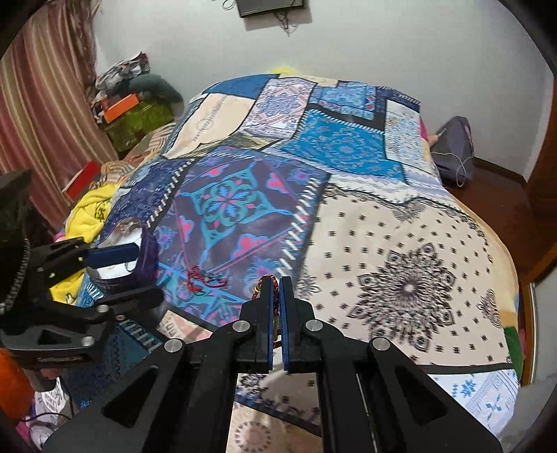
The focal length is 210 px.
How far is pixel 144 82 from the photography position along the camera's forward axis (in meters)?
1.100

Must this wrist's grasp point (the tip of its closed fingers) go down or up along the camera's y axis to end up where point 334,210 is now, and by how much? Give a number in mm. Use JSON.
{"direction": "up", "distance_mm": 58}

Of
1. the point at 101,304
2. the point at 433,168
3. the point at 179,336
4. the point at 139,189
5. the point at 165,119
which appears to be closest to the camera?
the point at 101,304

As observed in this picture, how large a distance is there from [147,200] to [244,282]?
21.9cm

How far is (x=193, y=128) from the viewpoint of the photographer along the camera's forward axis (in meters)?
0.552

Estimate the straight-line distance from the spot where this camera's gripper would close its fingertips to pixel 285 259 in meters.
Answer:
0.086

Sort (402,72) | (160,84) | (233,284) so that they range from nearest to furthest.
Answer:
(233,284) → (402,72) → (160,84)

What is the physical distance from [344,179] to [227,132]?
1.277 ft

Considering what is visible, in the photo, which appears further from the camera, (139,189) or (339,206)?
(139,189)

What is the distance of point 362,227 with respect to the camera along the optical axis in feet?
0.698

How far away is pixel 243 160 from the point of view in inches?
11.94

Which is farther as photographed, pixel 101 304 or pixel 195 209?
pixel 195 209

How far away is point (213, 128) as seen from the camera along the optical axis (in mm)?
556

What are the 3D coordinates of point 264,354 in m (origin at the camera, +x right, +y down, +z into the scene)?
(-0.002, 0.044, 0.067)

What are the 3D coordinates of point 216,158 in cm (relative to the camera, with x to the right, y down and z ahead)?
(-8.5, -11.2, 31.3)

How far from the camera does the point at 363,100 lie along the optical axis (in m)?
0.501

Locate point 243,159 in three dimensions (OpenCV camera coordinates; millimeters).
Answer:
(-41, -106, 306)

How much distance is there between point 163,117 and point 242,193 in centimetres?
172.4

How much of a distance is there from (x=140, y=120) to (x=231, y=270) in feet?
5.405

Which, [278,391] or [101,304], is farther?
[278,391]

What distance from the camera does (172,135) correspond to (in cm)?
55.3

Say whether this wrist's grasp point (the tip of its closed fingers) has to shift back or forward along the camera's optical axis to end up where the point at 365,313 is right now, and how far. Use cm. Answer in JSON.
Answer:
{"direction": "forward", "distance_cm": 2.3}

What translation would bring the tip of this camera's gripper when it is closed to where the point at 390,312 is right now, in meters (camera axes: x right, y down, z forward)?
(0.089, 0.025, 0.008)

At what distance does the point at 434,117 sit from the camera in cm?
96.6

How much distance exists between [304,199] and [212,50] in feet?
5.036

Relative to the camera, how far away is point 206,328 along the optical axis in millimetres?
180

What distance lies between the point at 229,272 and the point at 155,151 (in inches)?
25.82
